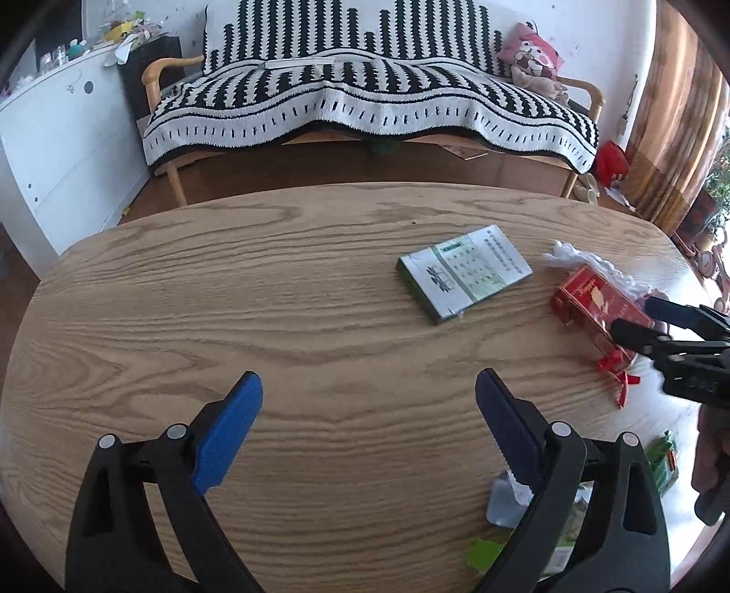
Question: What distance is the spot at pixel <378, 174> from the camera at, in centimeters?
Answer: 110.7 centimeters

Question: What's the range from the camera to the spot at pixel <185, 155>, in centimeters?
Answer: 66.6 centimeters

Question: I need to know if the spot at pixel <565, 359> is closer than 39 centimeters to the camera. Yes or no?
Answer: yes

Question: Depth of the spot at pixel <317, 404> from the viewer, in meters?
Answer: 0.148 meters

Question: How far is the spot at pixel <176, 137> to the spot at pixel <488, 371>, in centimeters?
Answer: 93.9 centimeters

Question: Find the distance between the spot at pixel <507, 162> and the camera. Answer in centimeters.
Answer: 129.6 centimeters

